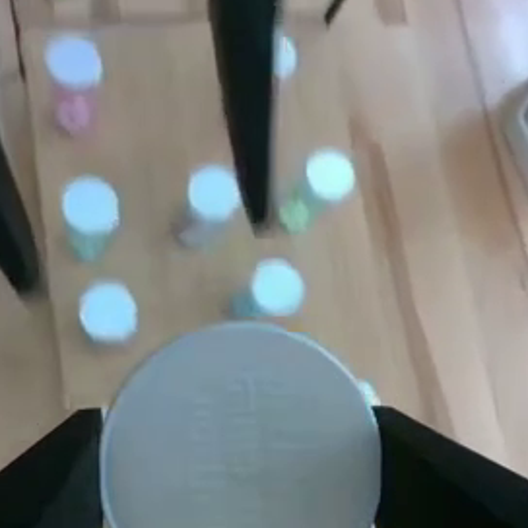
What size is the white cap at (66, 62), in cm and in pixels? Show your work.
Physical span ≈ 2.7 cm
Opposite edges: (45, 62), (99, 62)
Apparent span = 99 - 45 = 54 px
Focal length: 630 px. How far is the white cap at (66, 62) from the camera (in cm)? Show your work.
Depth = focal length · physical span / apparent span = 630 · 2.7 / 54 = 31.5 cm
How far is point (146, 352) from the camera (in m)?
0.353
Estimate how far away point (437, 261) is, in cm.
44.4
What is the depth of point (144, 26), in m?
0.388
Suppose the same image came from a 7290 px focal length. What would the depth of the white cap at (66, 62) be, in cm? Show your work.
Depth = focal length · physical span / apparent span = 7290 · 2.7 / 54 = 364.5 cm
